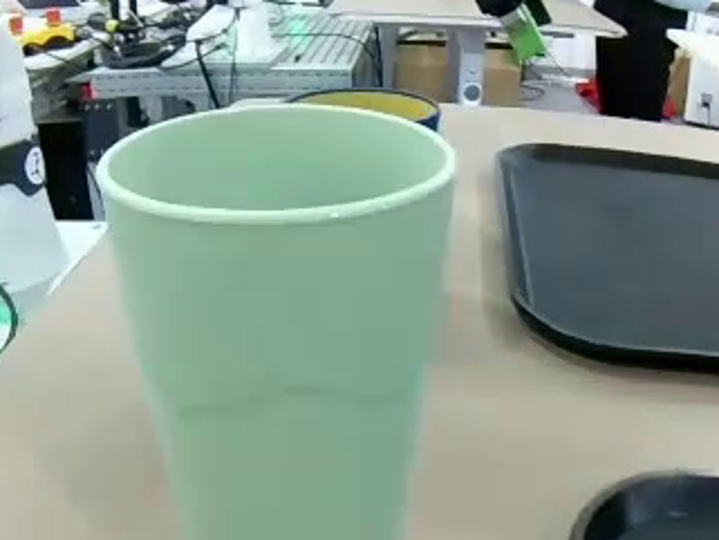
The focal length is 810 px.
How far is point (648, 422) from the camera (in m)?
0.36
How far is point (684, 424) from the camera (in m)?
0.36
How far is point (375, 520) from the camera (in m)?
0.23
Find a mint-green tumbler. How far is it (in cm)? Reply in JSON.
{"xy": [278, 234], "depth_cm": 16.0}
